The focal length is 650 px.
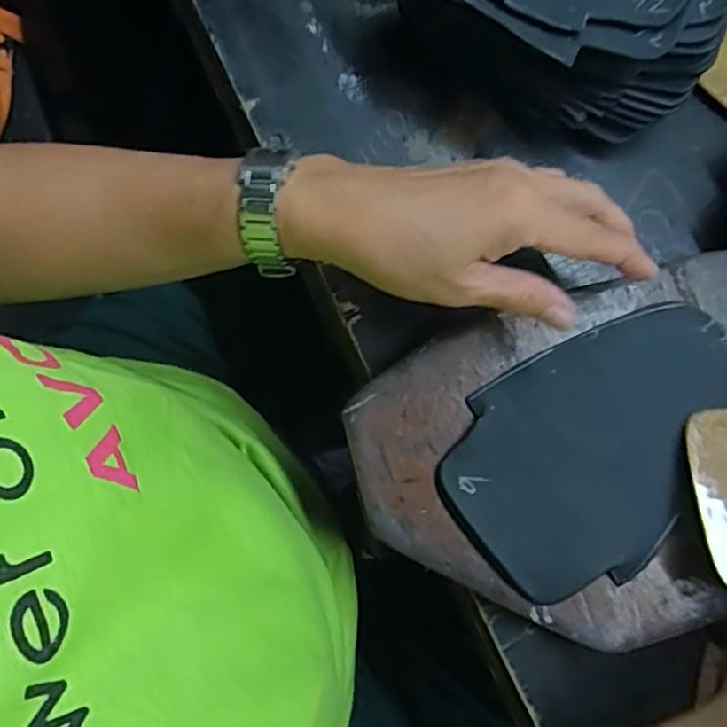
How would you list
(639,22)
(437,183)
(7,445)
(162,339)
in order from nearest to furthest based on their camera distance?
(7,445) < (437,183) < (639,22) < (162,339)

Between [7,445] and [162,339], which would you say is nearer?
[7,445]

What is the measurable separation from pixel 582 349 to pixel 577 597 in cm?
12.1

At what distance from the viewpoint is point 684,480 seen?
0.336 meters

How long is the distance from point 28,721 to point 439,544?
0.194m

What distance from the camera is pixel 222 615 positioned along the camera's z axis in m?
0.249

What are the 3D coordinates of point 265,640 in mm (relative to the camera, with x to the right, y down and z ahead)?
(-39, 107, 261)

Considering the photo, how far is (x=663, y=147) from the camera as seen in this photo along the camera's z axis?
38.7 centimetres

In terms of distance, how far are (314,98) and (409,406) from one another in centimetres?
18.9

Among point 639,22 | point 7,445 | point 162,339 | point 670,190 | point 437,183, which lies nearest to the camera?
point 7,445

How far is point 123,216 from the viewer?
11.43 inches

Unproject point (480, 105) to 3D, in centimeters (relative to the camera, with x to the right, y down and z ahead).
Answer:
(6.8, -15.2, 37.6)

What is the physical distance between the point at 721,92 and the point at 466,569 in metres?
0.310

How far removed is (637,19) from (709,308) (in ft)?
0.499

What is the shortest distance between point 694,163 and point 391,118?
18.2 cm

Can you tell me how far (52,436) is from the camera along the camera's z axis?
0.708 feet

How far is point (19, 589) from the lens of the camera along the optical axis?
0.626 ft

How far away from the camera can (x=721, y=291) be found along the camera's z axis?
35.6 cm

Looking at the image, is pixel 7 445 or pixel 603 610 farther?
pixel 603 610

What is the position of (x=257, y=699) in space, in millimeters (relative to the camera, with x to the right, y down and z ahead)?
(-38, 118, 237)

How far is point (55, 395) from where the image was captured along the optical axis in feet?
0.757

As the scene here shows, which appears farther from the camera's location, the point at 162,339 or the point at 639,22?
the point at 162,339

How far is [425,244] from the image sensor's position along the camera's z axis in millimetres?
272
